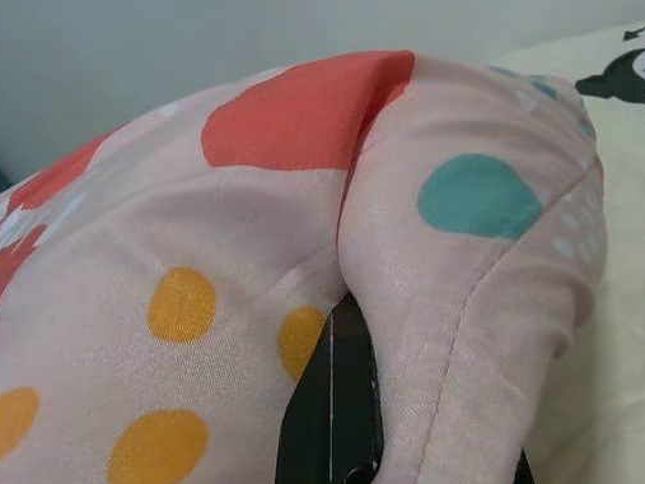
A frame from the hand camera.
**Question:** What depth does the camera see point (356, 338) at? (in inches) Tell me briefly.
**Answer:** Point (356, 338) lies at roughly 3.4 inches from the camera.

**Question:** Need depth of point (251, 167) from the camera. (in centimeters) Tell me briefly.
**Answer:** The camera sees point (251, 167) at a depth of 11.6 centimeters.

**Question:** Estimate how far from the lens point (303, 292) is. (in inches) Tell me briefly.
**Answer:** In this image, the depth of point (303, 292) is roughly 4.1 inches.

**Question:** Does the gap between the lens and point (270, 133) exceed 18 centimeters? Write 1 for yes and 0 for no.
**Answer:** 0

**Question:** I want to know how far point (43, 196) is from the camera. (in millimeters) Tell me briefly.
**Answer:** The camera sees point (43, 196) at a depth of 181 millimeters.

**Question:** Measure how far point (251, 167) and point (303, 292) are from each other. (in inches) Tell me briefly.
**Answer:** As the crow flies, point (251, 167) to point (303, 292) is 1.2 inches.

